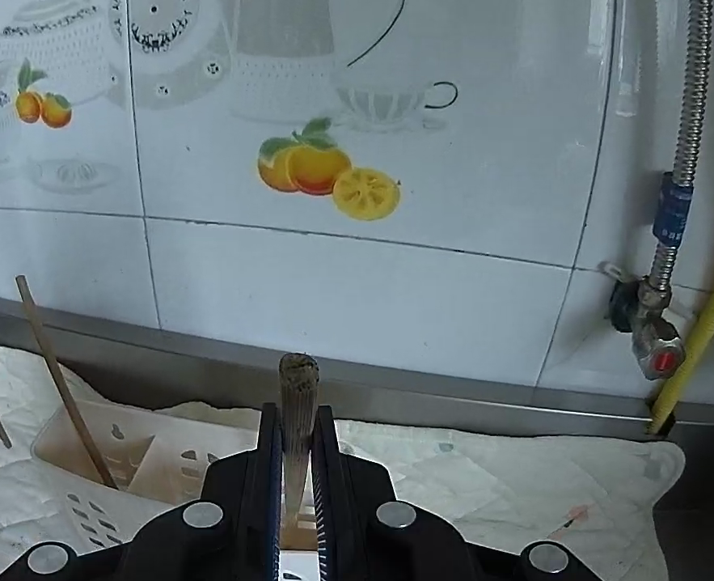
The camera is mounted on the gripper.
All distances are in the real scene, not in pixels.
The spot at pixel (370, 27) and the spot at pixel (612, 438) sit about 36.0 cm from each other.
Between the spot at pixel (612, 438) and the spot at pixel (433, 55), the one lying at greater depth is the spot at pixel (612, 438).
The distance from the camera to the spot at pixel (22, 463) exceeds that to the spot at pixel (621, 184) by 8.2 cm.
